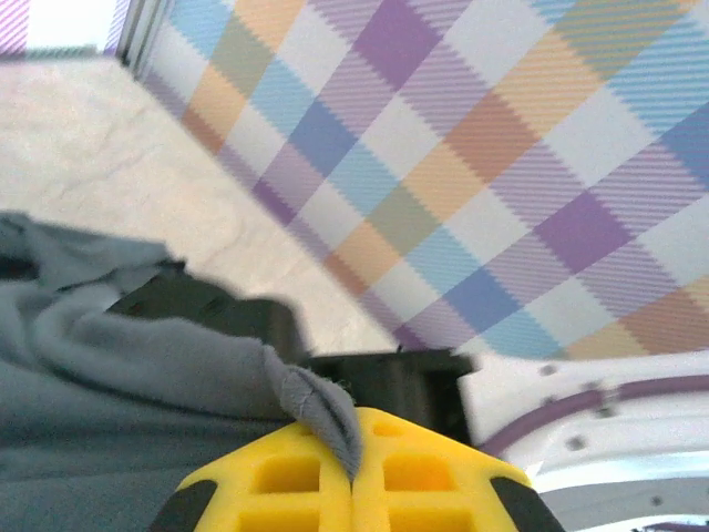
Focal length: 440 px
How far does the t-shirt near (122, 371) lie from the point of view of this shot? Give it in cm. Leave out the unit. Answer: 13.8
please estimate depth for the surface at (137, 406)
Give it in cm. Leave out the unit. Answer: 13.5
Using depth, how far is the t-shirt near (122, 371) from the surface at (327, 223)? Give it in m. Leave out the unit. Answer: 0.596
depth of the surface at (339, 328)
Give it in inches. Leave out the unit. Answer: 24.7
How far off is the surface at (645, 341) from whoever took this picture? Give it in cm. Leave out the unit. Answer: 59.5
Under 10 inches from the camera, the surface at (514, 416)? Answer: yep
